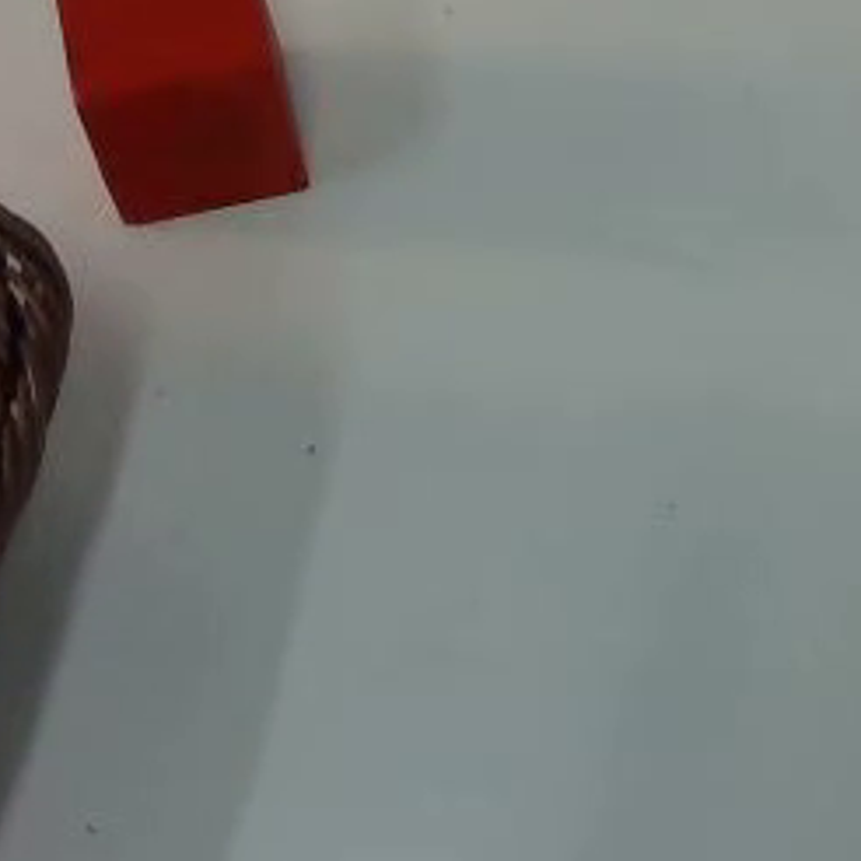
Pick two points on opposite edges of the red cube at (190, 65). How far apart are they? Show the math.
True span ≈ 4.9 cm
Edge pixels: (73, 92), (278, 46)
Span in the image = √((278 - 73)² + (92 - 46)²) = 210 px
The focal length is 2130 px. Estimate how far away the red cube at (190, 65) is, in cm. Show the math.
Distance = focal length × true span / span in the image = 2130 × 4.9 / 210 = 49.7 cm
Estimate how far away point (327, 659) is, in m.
0.492
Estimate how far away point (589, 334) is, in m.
0.529
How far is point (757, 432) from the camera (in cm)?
51.4
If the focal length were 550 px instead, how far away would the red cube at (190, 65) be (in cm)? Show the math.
Distance = focal length × true span / span in the image = 550 × 4.9 / 210 = 12.8 cm
